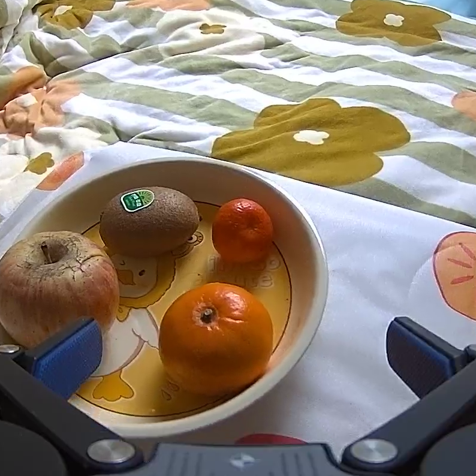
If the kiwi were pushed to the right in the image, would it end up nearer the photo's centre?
yes
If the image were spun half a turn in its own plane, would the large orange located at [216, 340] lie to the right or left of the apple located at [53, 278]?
left
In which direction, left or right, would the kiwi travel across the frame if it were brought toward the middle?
right
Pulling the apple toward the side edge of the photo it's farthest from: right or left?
right
